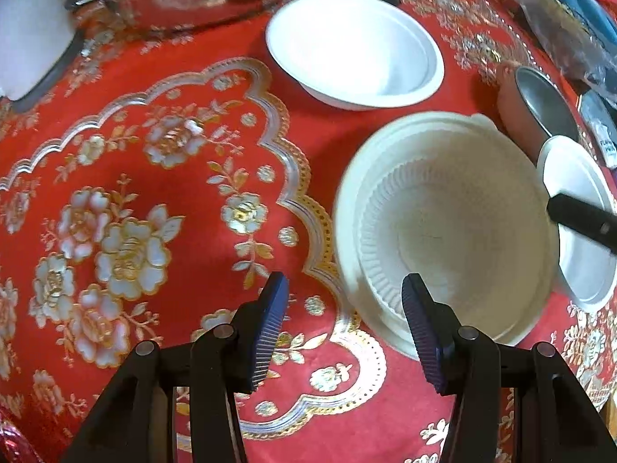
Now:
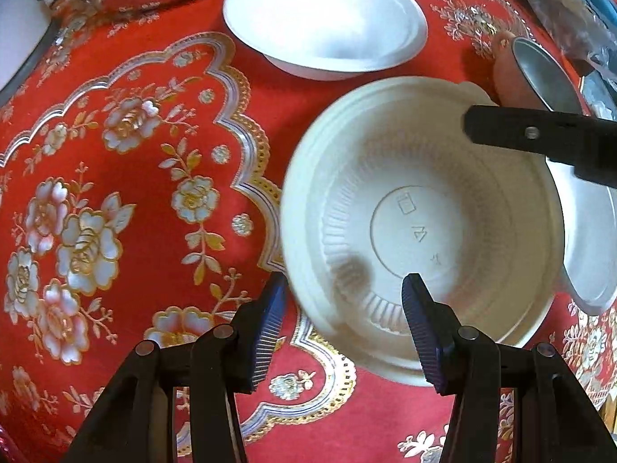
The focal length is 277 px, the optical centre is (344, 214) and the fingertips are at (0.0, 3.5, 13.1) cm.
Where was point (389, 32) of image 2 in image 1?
[410, 68]
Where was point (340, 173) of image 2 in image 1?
[375, 193]
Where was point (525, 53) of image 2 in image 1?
[527, 80]
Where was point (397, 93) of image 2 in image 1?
[422, 127]
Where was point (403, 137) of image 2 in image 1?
[425, 163]
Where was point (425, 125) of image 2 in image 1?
[443, 154]
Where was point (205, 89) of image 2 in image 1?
[246, 113]
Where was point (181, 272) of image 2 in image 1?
[231, 278]
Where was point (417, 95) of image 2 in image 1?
[437, 128]
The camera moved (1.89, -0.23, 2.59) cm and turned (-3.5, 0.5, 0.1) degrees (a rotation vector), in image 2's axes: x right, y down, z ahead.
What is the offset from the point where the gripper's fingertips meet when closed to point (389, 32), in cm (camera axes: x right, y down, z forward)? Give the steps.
In image 1: (410, 68)
Lens distortion: too large to triangulate
Depth ≈ 16.5 cm
Right of the camera ≈ 3.2 cm
Down from the camera ≈ -13.0 cm
From the fingertips = (right, down, depth) − fingertips = (3.2, -13.0, 16.5) − (0.0, 3.5, 13.1) = (3.2, -16.5, 3.4) cm
Between the fingers? no
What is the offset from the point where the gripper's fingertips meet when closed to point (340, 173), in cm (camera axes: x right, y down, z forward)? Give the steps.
In image 1: (375, 193)
Lens distortion: small
Corrected for the turn = (375, 193) rotated by (3.5, -0.5, -0.1) degrees = (373, 176)
Shift in x = 373 − 340 = 33 px
Pixels from centre = 373 − 344 = 29 px
Depth = (focal length × move right − pixels from centre × move ahead) ÷ shift = (277 × 1.89 − 29 × 2.59) ÷ 33 = (523.53 − 75.11) ÷ 33 = 448.42 ÷ 33 = 13.6 cm
Right of the camera = (x − centre x) × depth ÷ focal length = (340 − 344) × 13.6 ÷ 277 = -0.2 cm
Down from the camera = (y − centre y) × depth ÷ focal length = (173 − 214) × 13.6 ÷ 277 = -2.0 cm
From the fingertips = (right, down, depth) − fingertips = (-0.2, -2.0, 13.6) − (0.0, 3.5, 13.1) = (-0.2, -5.5, 0.5) cm
Between the fingers? no
